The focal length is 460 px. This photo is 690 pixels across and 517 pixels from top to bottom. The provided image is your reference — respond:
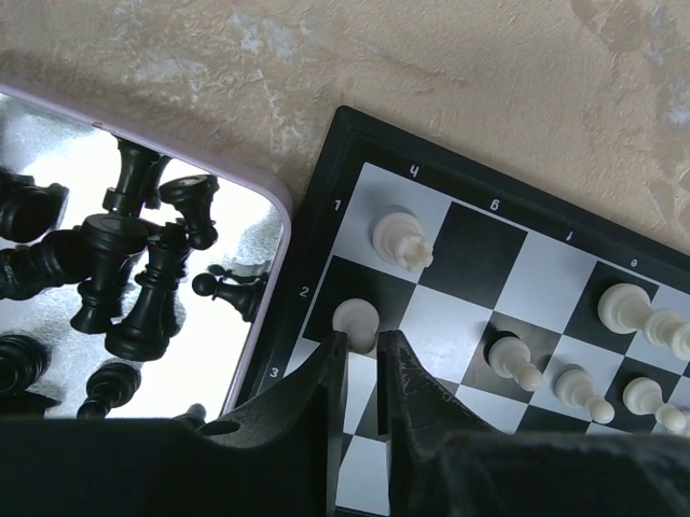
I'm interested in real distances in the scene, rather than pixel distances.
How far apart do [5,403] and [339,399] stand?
130 millimetres

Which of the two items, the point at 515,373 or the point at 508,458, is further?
the point at 515,373

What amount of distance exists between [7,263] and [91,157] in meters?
0.042

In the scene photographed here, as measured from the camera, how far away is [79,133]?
6.13 inches

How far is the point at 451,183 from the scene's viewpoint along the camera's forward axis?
155 millimetres

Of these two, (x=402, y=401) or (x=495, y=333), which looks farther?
(x=495, y=333)

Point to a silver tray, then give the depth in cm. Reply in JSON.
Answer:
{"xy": [237, 221], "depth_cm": 16.5}

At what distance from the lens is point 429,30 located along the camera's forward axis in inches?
6.26

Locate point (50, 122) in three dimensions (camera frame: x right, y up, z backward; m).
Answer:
(-0.091, 0.043, -0.154)

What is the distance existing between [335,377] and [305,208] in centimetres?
6.7

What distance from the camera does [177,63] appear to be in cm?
15.6

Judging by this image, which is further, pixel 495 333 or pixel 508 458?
pixel 495 333

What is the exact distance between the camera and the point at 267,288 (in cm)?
12.8

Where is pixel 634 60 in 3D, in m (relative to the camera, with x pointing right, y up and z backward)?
(0.111, 0.076, -0.166)

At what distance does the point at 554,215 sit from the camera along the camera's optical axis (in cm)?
16.0

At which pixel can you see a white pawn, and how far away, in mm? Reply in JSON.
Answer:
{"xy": [355, 318], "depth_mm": 160}

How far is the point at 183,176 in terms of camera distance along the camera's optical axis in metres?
0.158

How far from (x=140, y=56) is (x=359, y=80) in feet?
0.230

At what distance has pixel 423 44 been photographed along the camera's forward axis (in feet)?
0.524
